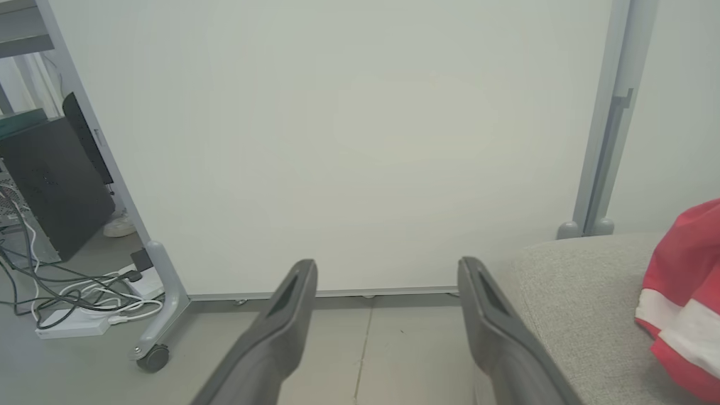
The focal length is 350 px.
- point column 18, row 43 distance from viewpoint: 87.1 cm
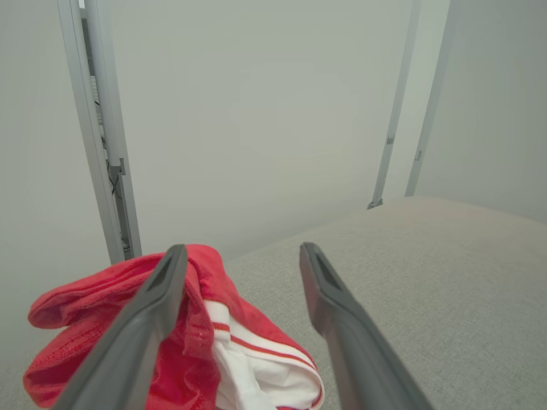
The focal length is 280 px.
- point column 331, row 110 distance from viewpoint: 91.3 cm
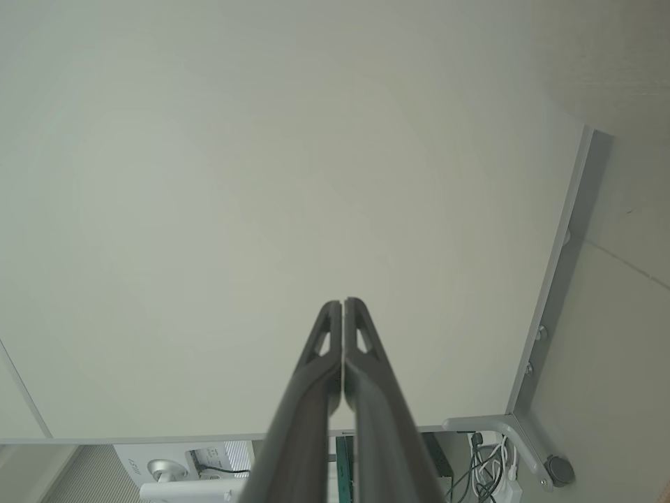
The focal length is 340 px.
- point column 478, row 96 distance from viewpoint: 59.1 cm
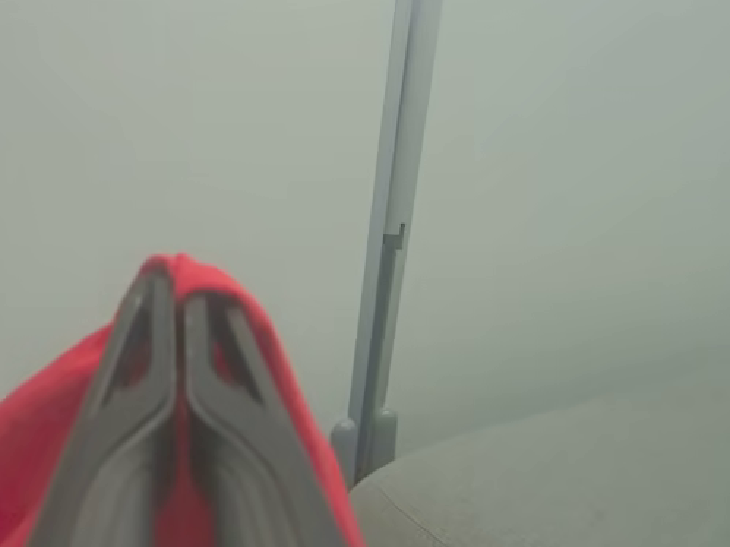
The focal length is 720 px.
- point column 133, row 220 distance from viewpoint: 70.9 cm
